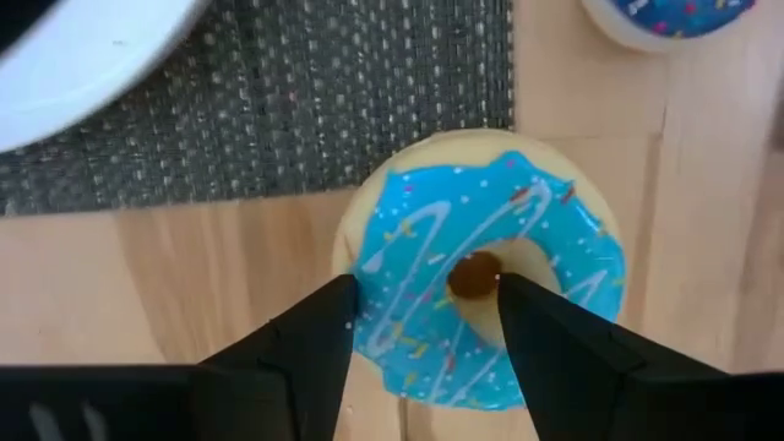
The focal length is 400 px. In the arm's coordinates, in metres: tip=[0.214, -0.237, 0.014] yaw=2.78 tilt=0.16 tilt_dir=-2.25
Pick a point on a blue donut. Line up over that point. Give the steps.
Blue donut: at (450, 208)
Spot straight below the gripper: (431, 294)
Error right in the picture ≈ 0.003 m
Error up in the picture ≈ 0.025 m
Picture right, in the arm's axes = (cos(yaw), sin(yaw)) = (cos(2.78), sin(2.78)) = (-0.935, 0.354)
Picture up, in the arm's axes = (-sin(yaw), cos(yaw)) = (-0.354, -0.935)
Move = error right · picture right + error up · picture up = 0.003 · (-0.935, 0.354) + 0.025 · (-0.354, -0.935) = (-0.012, -0.022) m
Target = tip + move = (0.214, -0.237) + (-0.012, -0.022) = (0.202, -0.259) m
Length of the move = √((-0.012)² + (-0.022)²) = 0.025 m
Lined up before the move (within 0.02 m)? 0.025 ≥ 0.02, so no
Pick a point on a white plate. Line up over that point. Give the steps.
White plate: at (93, 44)
Spot straight below the gripper: (431, 294)
Error right in the picture ≈ -0.085 m
Error up in the picture ≈ 0.066 m
Picture right, in the arm's axes = (cos(yaw), sin(yaw)) = (cos(2.78), sin(2.78)) = (-0.935, 0.354)
Picture up, in the arm's axes = (-sin(yaw), cos(yaw)) = (-0.354, -0.935)
Move = error right · picture right + error up · picture up = -0.085 · (-0.935, 0.354) + 0.066 · (-0.354, -0.935) = (0.056, -0.092) m
Target = tip + move = (0.214, -0.237) + (0.056, -0.092) = (0.270, -0.329) m
Length of the move = √(0.056² + (-0.092)²) = 0.108 m
Lined up before the move (within 0.02 m)? 0.108 ≥ 0.02, so no
